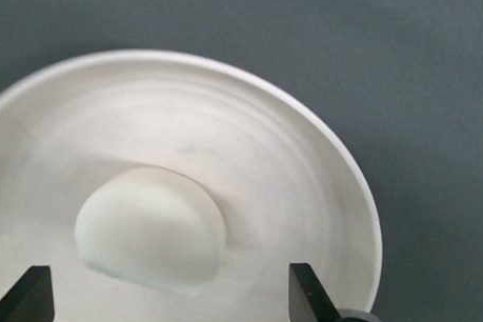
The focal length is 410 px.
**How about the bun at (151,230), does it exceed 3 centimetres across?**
Yes.

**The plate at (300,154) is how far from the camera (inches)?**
About 7.1 inches.

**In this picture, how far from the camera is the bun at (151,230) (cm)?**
About 18.8 centimetres.

